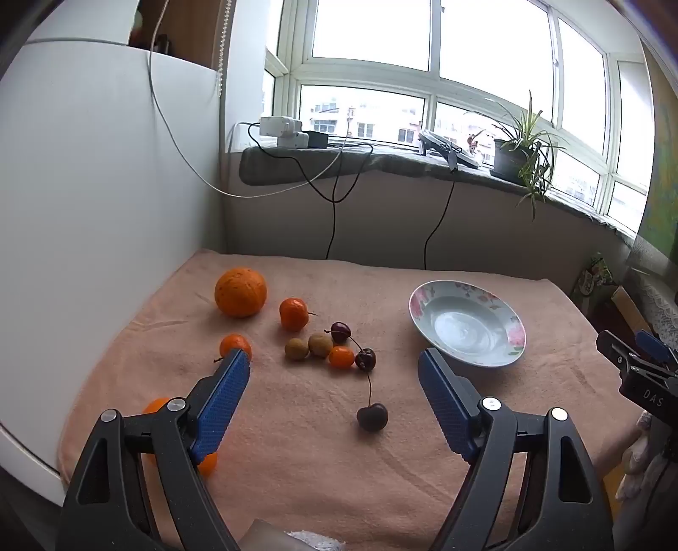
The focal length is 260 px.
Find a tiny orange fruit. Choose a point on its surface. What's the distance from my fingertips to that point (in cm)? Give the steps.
Where the fingertips would meet: pixel (333, 349), depth ≈ 13.1 cm
Tiny orange fruit: pixel (293, 308), depth ≈ 31.1 cm
Forward = object depth − fingertip depth = 31.1 − 13.1 = 18.0 cm
Right of the fingertips ≈ -4.9 cm
Down from the fingertips ≈ -0.2 cm
Straight-line distance = √(forward² + right² + down²) = √(18.0² + (-4.9)² + (-0.2)²) = 18.7 cm
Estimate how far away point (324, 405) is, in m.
0.231
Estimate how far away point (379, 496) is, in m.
0.152
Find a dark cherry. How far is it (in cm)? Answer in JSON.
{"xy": [373, 418], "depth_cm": 20.4}
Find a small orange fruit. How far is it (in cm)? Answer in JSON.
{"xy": [232, 341], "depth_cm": 25.4}
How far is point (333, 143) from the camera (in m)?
0.603
